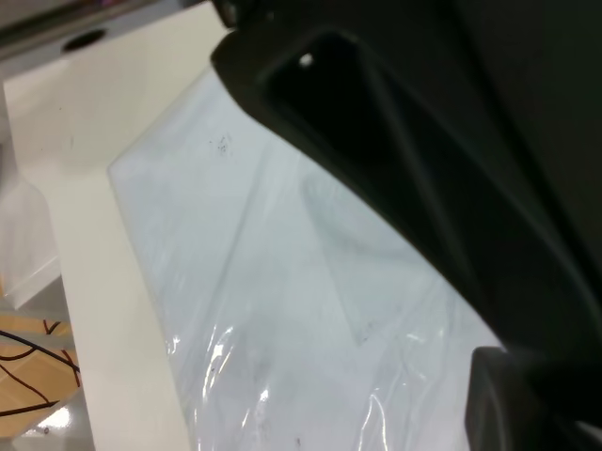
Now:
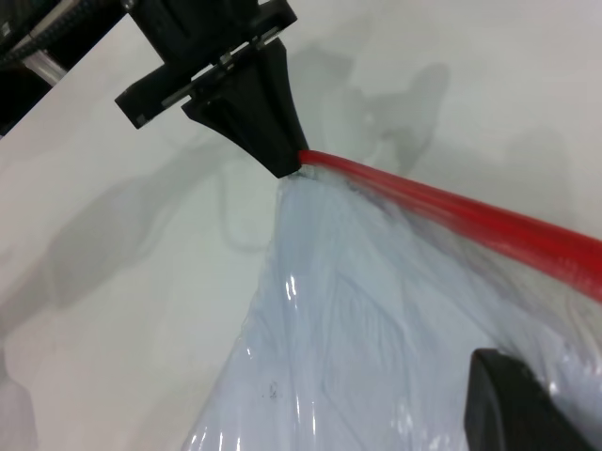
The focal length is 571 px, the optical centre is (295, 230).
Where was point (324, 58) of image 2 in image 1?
out of view
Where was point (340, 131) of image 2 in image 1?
out of view
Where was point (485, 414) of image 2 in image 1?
on the gripper
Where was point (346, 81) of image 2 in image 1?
out of view
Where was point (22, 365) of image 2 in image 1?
[41, 167]
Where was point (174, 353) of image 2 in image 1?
[235, 174]
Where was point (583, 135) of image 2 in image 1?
out of view
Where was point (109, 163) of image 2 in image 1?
out of view
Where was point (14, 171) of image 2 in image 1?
out of view
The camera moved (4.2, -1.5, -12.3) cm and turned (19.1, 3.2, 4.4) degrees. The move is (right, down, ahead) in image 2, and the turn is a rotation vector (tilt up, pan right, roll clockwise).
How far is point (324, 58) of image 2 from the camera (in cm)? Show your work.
In image 1: out of view, so can't triangulate
Estimated depth ≈ 50.0 cm
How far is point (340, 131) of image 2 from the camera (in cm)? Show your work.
In image 1: out of view, so can't triangulate
Estimated depth ≈ 45.0 cm
